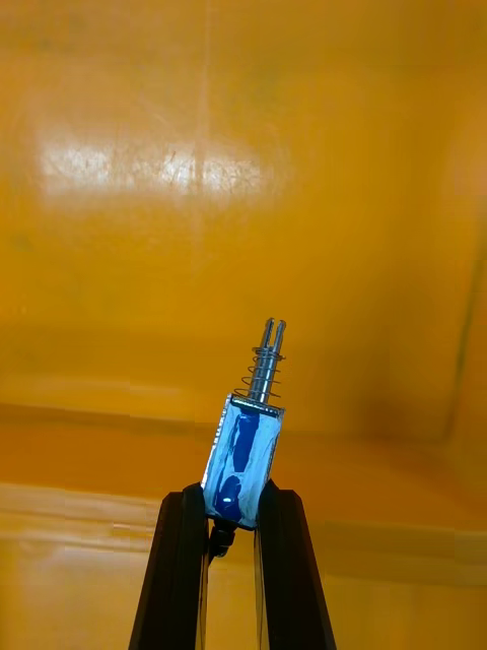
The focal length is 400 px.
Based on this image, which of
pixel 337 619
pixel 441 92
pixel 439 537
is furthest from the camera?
pixel 337 619

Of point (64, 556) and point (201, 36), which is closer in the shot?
point (201, 36)

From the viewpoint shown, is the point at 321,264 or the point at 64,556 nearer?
the point at 321,264

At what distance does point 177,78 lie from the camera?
19.9 cm

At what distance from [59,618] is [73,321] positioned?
0.21m

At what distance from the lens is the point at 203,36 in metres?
0.19

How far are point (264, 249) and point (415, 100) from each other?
0.340 feet

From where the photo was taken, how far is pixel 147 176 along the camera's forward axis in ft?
0.69

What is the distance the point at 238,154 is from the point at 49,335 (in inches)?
5.82

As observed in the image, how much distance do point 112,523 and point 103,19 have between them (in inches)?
9.55

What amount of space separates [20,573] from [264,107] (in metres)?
0.33

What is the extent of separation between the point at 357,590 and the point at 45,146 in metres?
0.33

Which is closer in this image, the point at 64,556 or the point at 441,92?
the point at 441,92

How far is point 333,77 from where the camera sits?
0.639 ft

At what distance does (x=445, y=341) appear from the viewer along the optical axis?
0.22m

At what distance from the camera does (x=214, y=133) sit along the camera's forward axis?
0.20m

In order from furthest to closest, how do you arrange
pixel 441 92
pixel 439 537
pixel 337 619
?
1. pixel 337 619
2. pixel 441 92
3. pixel 439 537

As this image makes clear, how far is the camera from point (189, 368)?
23.0 cm

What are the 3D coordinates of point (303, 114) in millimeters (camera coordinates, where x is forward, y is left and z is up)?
(199, -35, 101)

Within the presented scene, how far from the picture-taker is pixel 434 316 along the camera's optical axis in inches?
8.46

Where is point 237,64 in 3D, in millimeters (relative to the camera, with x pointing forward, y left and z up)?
(196, -2, 124)

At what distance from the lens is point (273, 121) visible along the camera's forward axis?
0.657ft

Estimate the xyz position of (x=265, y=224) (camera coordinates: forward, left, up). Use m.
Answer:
(0.211, -0.017, 0.048)
